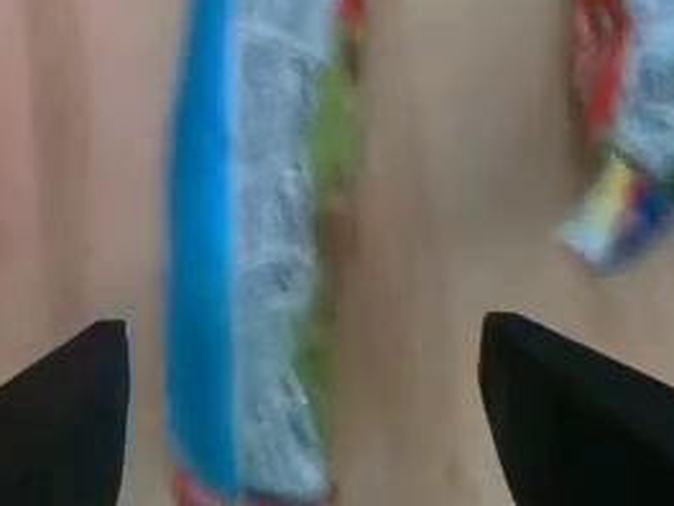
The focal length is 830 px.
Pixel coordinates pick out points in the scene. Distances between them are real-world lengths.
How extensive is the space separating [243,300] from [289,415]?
0.020 m

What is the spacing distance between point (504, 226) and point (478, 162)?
0.48 inches

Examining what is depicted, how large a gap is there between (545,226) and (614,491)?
0.075m

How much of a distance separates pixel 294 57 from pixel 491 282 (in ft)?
0.180

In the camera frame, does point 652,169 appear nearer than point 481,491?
Yes

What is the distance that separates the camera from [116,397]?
0.094 meters

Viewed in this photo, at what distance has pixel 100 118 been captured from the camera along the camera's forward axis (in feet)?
0.469

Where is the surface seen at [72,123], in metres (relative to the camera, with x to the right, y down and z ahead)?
(-0.047, -0.023, 0.142)

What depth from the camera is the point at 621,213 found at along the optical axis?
13.4 cm

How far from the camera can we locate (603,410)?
0.084 m

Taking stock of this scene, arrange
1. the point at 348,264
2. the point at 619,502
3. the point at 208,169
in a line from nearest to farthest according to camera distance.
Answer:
the point at 619,502 < the point at 208,169 < the point at 348,264

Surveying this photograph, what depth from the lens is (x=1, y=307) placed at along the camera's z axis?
14.2cm

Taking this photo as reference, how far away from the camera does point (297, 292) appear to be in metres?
0.131

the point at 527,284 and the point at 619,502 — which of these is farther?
the point at 527,284

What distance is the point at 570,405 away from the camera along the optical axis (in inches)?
3.51

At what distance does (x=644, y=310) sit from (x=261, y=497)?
75 mm

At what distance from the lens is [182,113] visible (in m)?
0.128

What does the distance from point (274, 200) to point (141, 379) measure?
4.3 cm

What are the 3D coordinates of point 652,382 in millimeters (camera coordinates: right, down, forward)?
(32, 13, 90)

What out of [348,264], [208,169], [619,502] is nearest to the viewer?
[619,502]

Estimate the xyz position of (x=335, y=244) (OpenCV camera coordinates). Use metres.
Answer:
(-0.001, -0.002, 0.148)

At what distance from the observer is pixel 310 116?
128 mm
